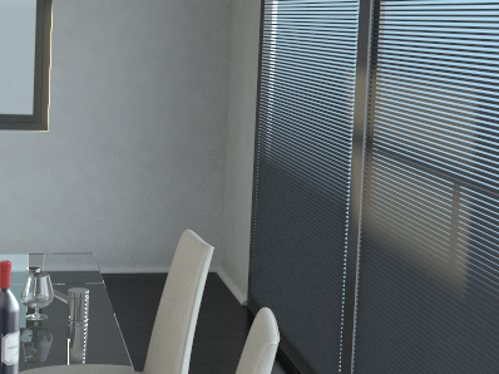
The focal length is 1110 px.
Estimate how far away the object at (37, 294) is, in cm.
338.8
